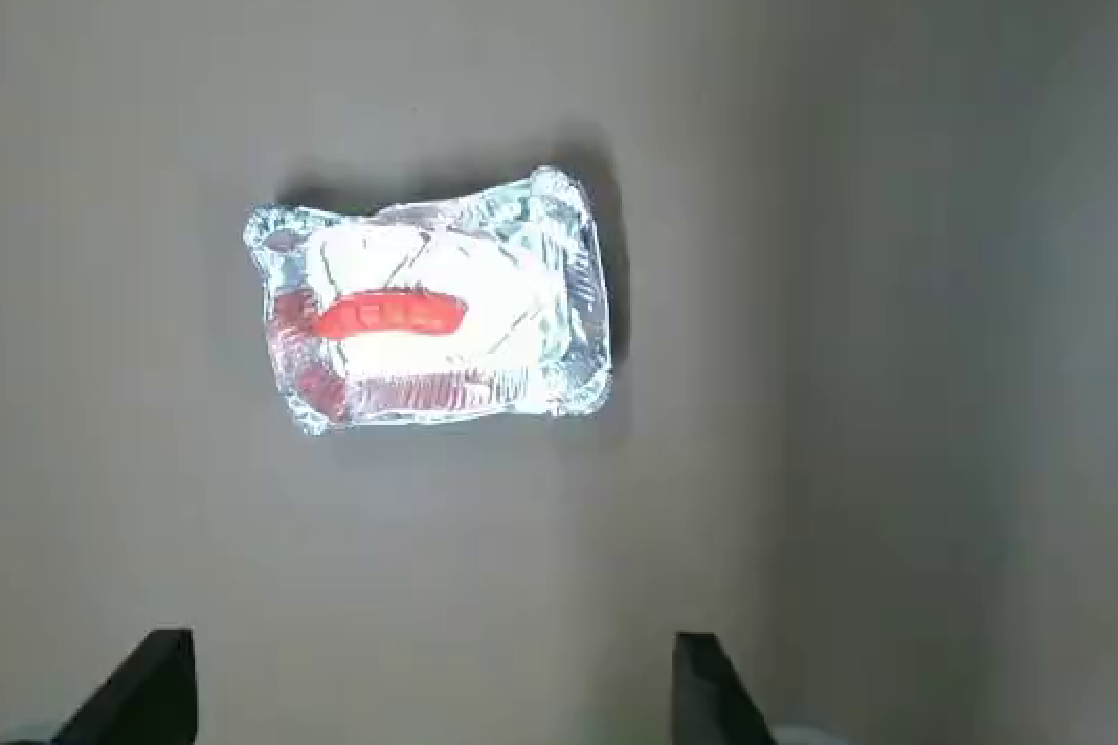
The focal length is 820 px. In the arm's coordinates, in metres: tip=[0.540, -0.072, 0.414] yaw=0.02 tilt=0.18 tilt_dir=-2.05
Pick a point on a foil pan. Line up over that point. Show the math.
Foil pan: pixel (574, 388)
Where the gripper would land: (532, 290)
Offset right in the image ≈ 0.029 m
Offset up in the image ≈ -0.059 m
Image right, in the arm's axes = (cos(yaw), sin(yaw)) = (cos(0.02), sin(0.02)) = (1.000, 0.020)
Image up, in the arm's axes = (-sin(yaw), cos(yaw)) = (-0.020, 1.000)
Move = offset right · image right + offset up · image up = 0.029 · (1.000, 0.020) + (-0.059) · (-0.020, 1.000) = (0.030, -0.058) m
New position = tip + move = (0.540, -0.072) + (0.030, -0.058) = (0.570, -0.130) m
Distance to move = √(0.030² + (-0.058)²) = 0.065 m
Lined up before the move (within 0.02 m)? 0.065 ≥ 0.02, so no
